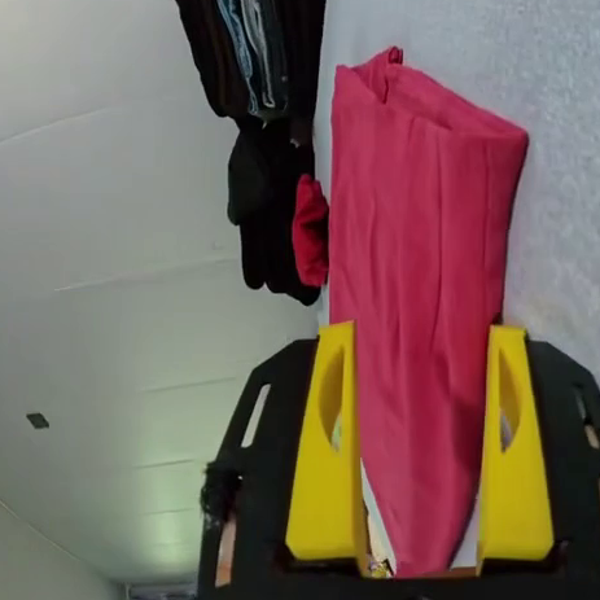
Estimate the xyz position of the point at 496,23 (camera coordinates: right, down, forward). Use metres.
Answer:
(0.085, -0.145, 0.135)

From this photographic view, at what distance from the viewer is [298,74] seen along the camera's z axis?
2.493 feet

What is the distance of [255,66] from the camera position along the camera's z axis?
2.497ft

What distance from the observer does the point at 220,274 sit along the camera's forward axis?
1.453 metres

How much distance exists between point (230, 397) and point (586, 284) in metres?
1.839

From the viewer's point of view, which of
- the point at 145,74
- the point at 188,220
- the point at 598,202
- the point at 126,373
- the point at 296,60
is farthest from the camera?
the point at 126,373

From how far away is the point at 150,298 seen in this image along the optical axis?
148.0 cm

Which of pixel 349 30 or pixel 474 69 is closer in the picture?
pixel 474 69

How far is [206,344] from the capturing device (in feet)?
5.345

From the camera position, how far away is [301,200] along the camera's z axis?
2.619 feet

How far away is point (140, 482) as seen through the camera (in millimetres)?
2202

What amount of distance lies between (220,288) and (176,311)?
22.3 centimetres

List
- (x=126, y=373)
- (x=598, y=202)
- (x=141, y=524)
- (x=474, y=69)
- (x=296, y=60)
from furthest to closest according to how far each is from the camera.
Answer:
1. (x=141, y=524)
2. (x=126, y=373)
3. (x=296, y=60)
4. (x=474, y=69)
5. (x=598, y=202)

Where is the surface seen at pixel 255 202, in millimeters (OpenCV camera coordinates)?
(-121, -249, 943)

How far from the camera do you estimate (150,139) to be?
45.48 inches

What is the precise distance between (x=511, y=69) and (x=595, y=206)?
3.35 inches

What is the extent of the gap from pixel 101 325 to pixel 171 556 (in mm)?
2801

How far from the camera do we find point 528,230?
0.442 ft

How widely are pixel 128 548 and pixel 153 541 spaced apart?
364mm

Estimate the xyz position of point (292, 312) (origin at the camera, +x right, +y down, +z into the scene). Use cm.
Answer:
(-3.5, 5.5, 158.8)

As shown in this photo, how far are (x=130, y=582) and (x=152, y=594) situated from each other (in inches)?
13.11

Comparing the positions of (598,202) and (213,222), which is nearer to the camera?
(598,202)

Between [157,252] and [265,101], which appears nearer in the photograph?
[265,101]
